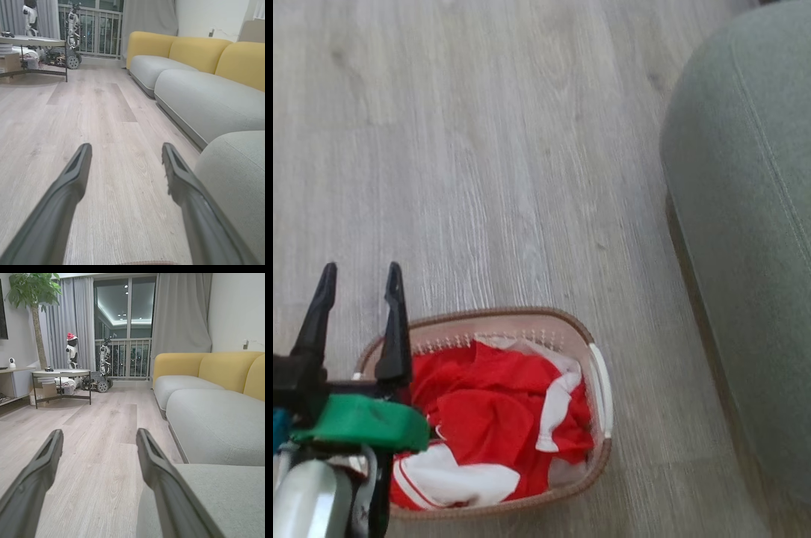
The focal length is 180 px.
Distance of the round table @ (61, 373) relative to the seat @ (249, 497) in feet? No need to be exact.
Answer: 7
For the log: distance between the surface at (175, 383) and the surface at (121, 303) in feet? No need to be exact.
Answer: 9
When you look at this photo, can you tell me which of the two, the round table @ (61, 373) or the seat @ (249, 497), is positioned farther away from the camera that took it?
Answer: round table
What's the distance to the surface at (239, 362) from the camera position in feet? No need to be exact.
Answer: 6
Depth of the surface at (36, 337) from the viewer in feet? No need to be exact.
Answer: 8
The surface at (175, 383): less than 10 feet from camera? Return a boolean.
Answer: True
